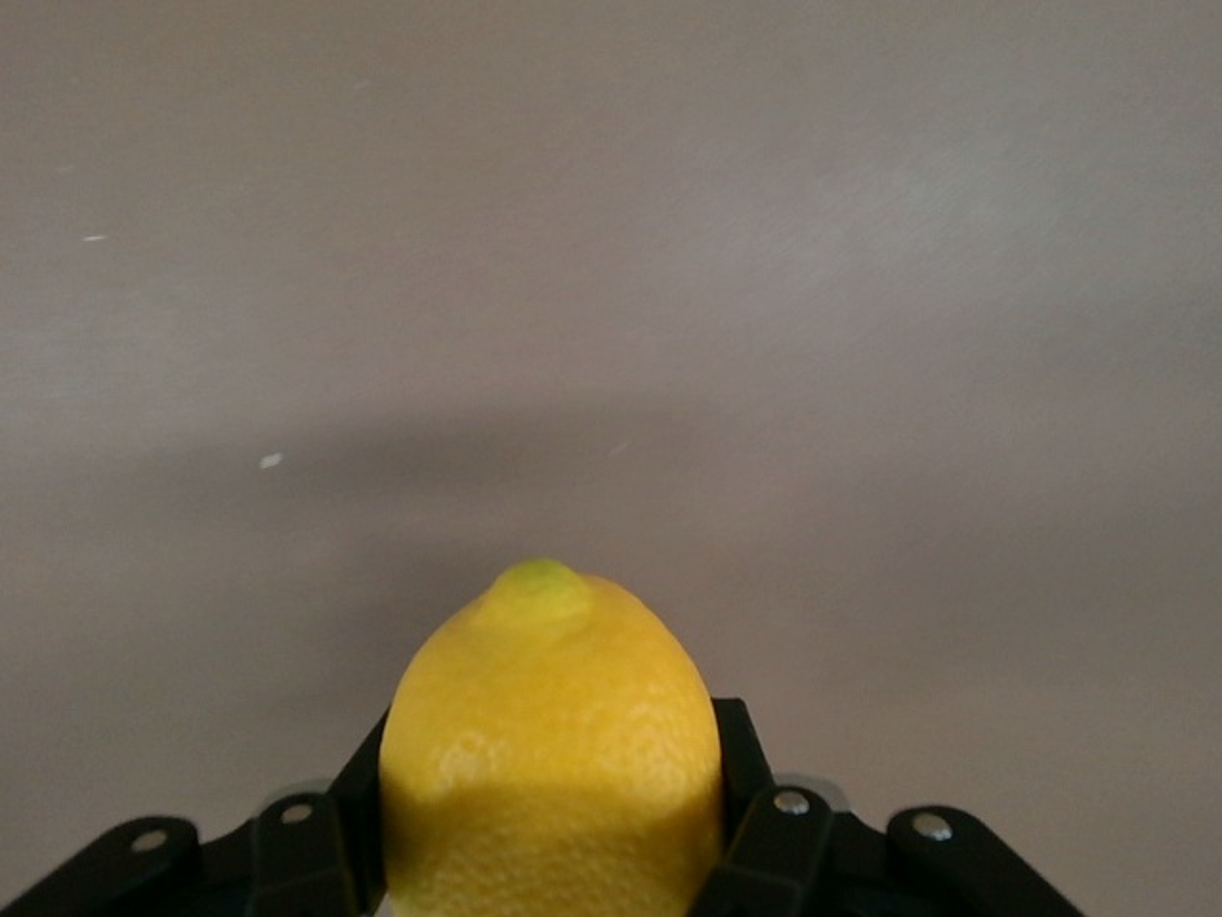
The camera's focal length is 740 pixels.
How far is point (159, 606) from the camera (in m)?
0.292
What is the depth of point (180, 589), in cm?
29.1
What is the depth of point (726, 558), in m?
0.282
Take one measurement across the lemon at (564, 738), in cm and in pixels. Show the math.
True size ~ 5.6 cm
Edge pixels: (384, 738), (716, 738)
Size in pixels = 716 - 384 = 332 px
